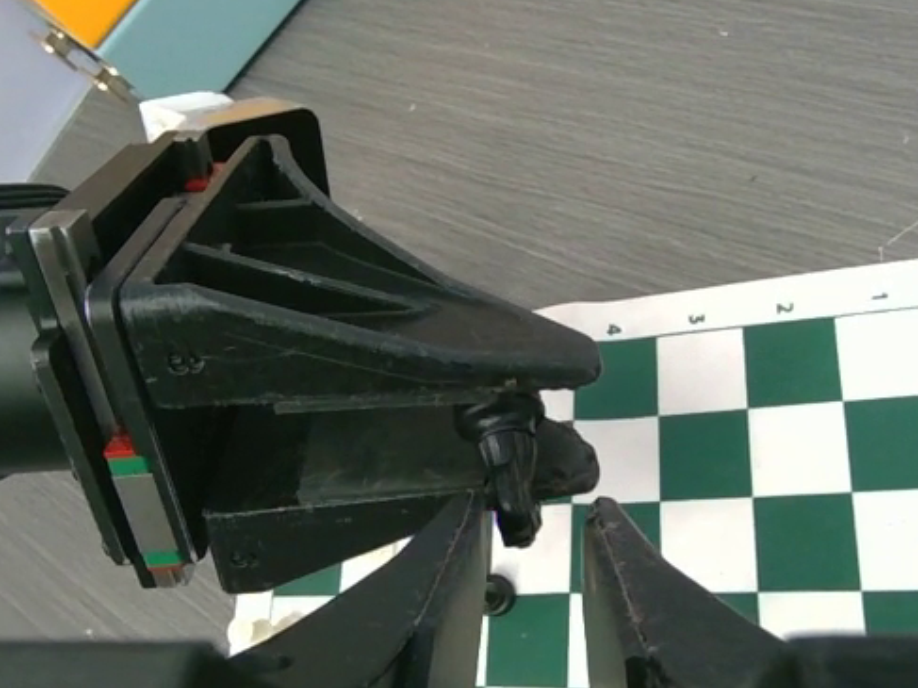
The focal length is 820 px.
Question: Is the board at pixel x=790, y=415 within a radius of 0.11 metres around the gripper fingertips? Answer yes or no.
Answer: no

